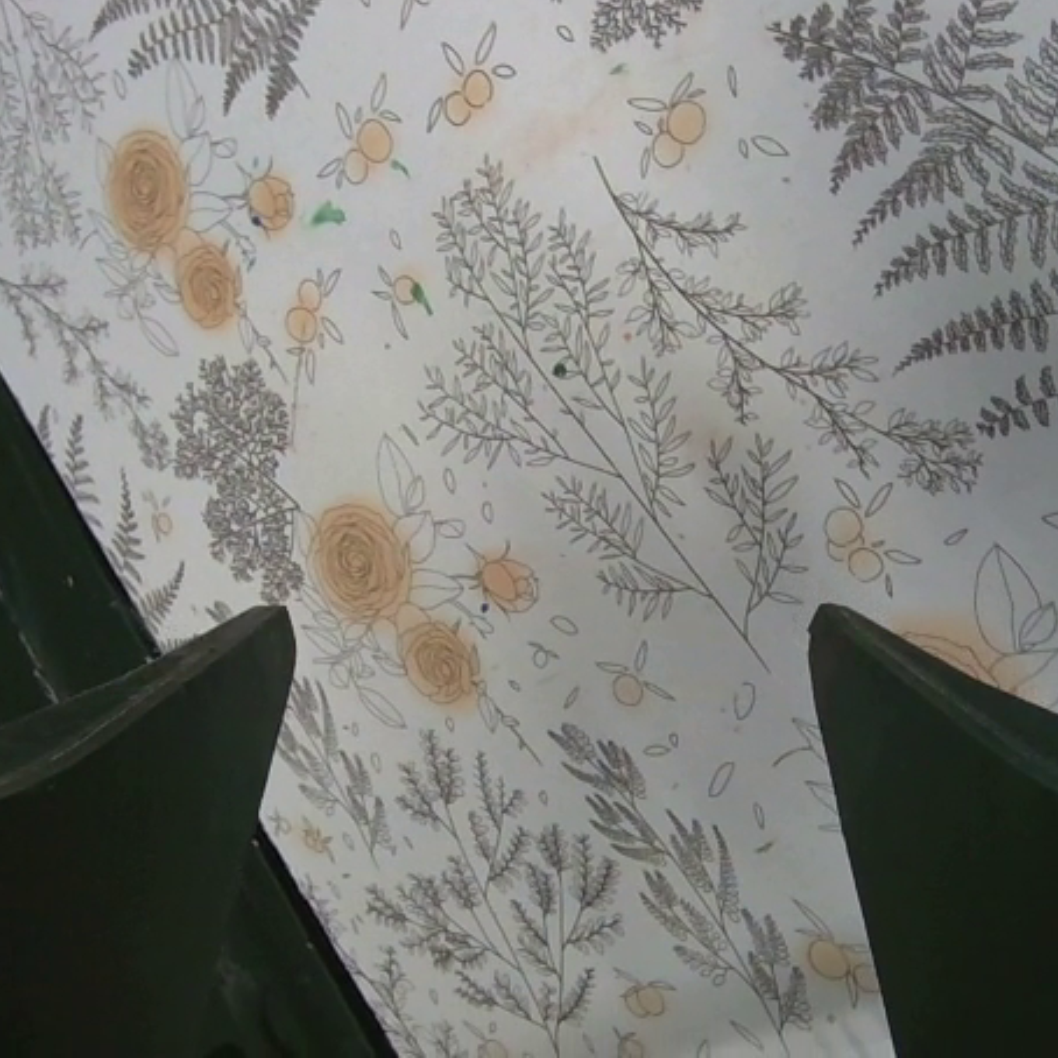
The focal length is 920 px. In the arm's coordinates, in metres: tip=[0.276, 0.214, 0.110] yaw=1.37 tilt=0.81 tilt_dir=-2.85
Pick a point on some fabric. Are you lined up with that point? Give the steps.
Fabric: at (548, 313)
Spot straight below the gripper: (726, 523)
Error right in the picture ≈ -0.052 m
Error up in the picture ≈ 0.053 m
Picture right, in the arm's axes = (cos(yaw), sin(yaw)) = (cos(1.37), sin(1.37)) = (0.199, 0.980)
Picture up, in the arm's axes = (-sin(yaw), cos(yaw)) = (-0.980, 0.199)
Move = error right × picture right + error up × picture up = -0.052 × (0.199, 0.980) + 0.053 × (-0.980, 0.199) = (-0.062, -0.040) m
Goal = tip + move = (0.276, 0.214) + (-0.062, -0.040) = (0.214, 0.174) m
Distance to move = √((-0.062)² + (-0.040)²) = 0.074 m
Lined up (within 0.02 m)? 0.074 ≥ 0.02, so no
